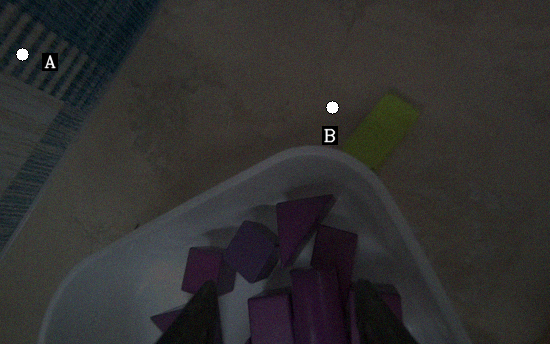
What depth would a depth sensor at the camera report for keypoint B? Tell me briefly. Depth: 220 millimetres.
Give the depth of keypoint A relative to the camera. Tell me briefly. Approximately 305 millimetres.
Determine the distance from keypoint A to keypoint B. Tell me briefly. About 373 millimetres apart.
